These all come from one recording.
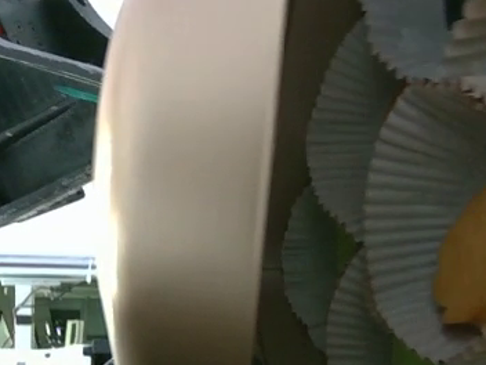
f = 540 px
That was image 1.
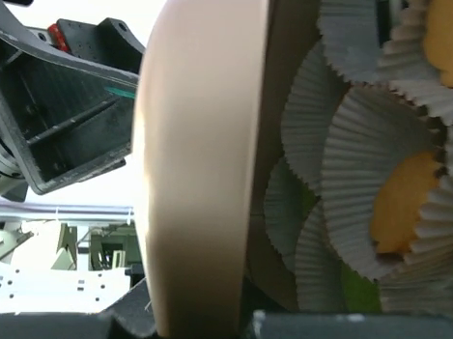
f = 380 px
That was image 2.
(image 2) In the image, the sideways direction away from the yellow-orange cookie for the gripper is left.
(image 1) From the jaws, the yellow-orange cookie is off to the right as seen in the photo.
